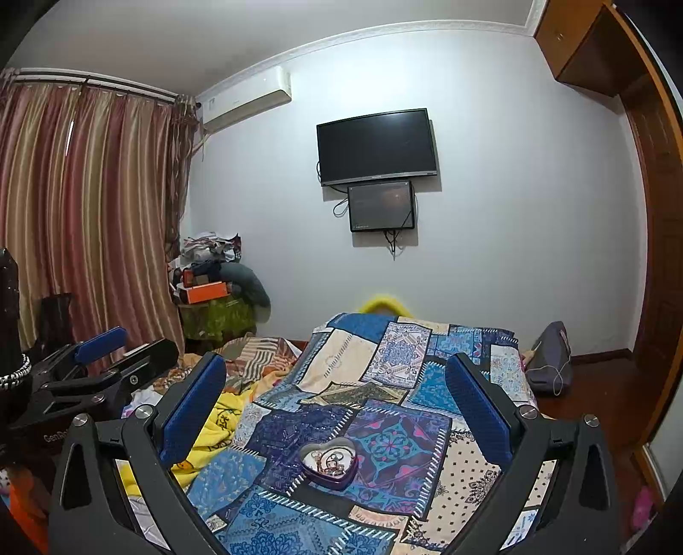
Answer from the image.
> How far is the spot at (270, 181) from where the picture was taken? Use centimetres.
182 centimetres
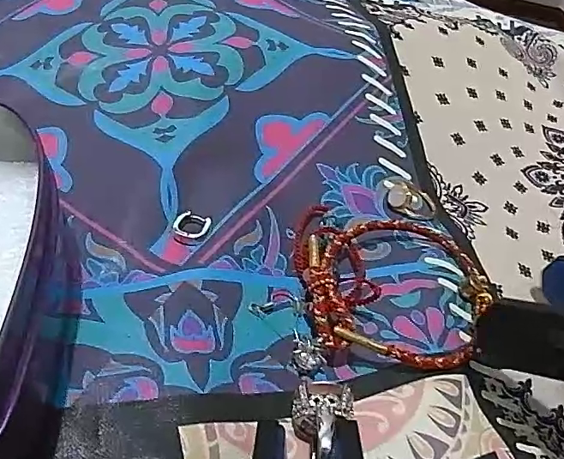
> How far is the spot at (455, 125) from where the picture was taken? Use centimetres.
23 centimetres
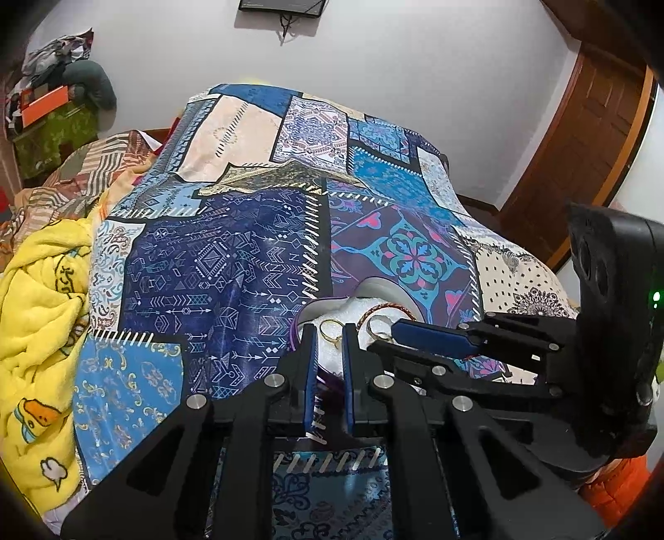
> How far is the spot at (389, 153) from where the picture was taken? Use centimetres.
63 centimetres
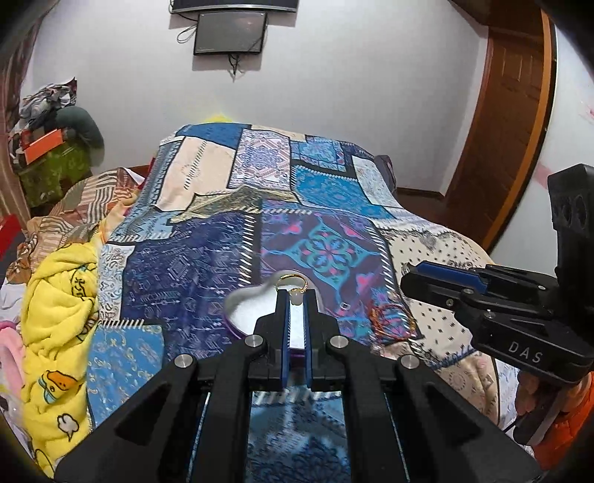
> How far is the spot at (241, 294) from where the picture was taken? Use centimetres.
22 centimetres
